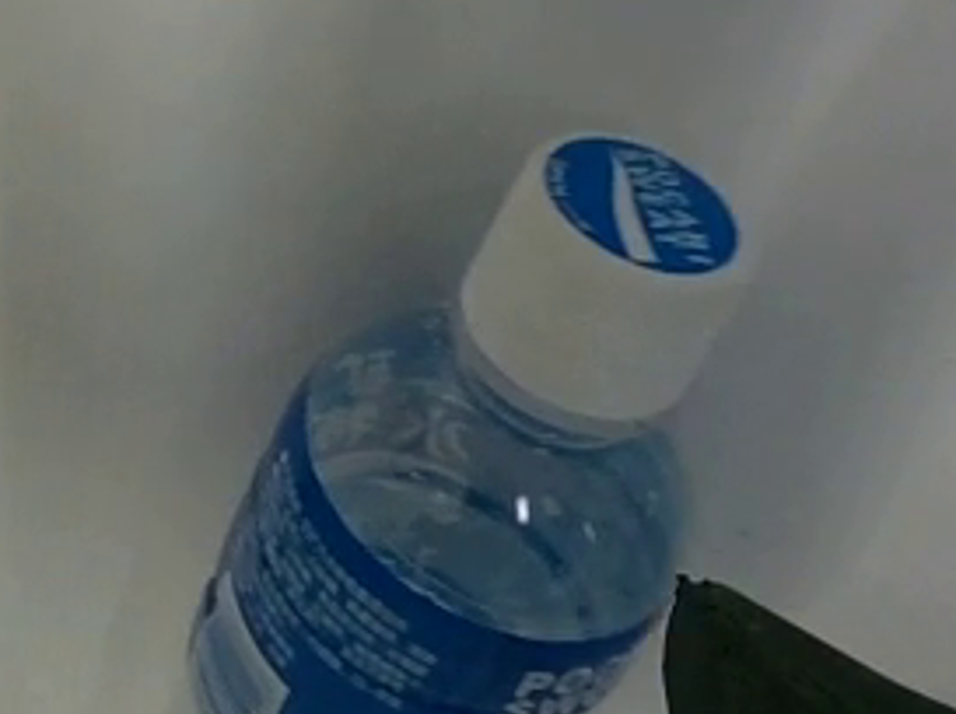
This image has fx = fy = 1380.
Moving a pointer leftward across the image, is the blue-topped white cap @ [611, 264] reached after the blue-capped bottle @ [446, 561]?
Answer: no
Rotate the picture 90 degrees clockwise. Does the blue-capped bottle @ [446, 561] end up above or below the blue-topped white cap @ [611, 264]?
Answer: above
Sweeping your gaze down the frame from its upper edge, which would you notice first, the blue-topped white cap @ [611, 264] or the blue-capped bottle @ [446, 561]?
Answer: the blue-topped white cap
